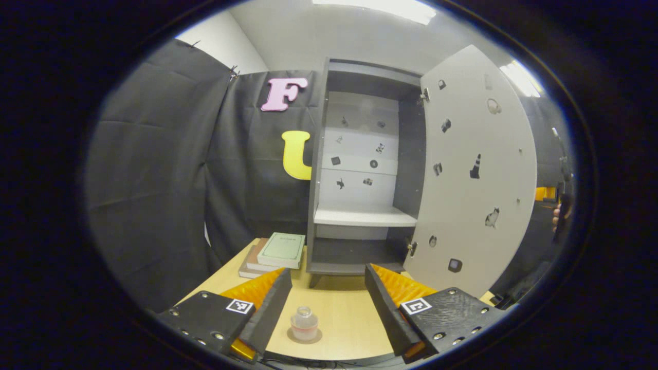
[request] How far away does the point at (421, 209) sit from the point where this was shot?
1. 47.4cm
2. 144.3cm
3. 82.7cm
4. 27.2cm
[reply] 1
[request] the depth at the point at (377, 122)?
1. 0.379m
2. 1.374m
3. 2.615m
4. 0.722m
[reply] 4
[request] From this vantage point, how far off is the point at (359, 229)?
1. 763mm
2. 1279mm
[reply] 1
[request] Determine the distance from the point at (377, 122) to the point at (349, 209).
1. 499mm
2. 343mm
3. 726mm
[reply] 1
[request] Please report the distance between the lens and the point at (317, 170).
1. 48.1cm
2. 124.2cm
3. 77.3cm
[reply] 1
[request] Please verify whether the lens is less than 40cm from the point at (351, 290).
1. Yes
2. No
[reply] 2
